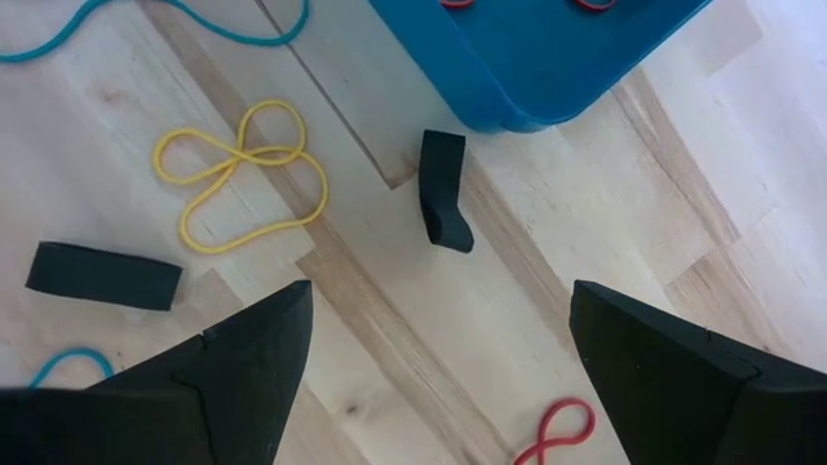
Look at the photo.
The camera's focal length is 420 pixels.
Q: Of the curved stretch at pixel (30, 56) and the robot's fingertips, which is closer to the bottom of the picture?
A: the robot's fingertips
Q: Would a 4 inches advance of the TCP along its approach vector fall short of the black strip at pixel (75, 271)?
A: no
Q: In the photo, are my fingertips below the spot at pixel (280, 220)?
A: yes
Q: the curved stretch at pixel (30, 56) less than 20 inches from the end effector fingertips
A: yes
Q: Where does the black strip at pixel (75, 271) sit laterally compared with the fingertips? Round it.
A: 15 centimetres left
